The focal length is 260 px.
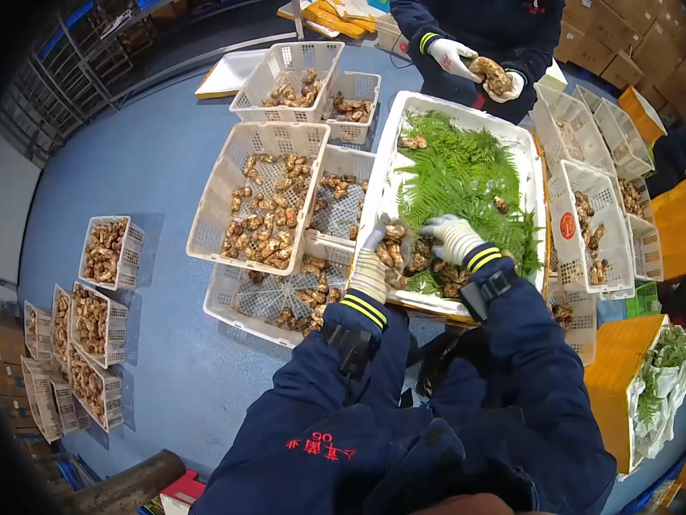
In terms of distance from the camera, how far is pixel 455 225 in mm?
482

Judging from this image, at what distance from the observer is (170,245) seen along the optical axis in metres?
1.083

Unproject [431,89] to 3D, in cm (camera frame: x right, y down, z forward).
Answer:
(27.4, -54.9, 69.2)

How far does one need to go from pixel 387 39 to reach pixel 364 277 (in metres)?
1.649

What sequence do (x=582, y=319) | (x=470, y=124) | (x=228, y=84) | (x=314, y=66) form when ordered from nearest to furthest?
(x=470, y=124)
(x=582, y=319)
(x=314, y=66)
(x=228, y=84)

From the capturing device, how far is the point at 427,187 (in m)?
0.616

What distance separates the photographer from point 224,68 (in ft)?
4.215

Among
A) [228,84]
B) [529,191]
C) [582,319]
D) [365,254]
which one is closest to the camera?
[365,254]

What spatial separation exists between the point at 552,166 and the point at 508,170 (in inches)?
18.87

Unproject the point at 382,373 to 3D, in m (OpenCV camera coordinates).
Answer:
(0.068, 0.211, 0.441)

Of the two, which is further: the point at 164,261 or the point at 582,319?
the point at 164,261

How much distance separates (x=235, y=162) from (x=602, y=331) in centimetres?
179.0

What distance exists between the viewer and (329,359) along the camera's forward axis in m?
0.358

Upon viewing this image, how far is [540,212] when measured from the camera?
0.525 meters

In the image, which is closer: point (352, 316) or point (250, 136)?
point (352, 316)

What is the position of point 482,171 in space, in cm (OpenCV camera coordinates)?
(37.3, -23.7, 61.4)

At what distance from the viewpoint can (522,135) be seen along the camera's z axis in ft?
1.978

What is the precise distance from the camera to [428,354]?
0.935 metres

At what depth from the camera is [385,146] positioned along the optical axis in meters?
0.600

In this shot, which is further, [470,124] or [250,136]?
[250,136]

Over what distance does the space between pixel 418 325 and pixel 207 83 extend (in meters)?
1.829

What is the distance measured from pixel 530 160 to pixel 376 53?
1373 millimetres

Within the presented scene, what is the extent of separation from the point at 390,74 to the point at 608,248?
4.936 ft
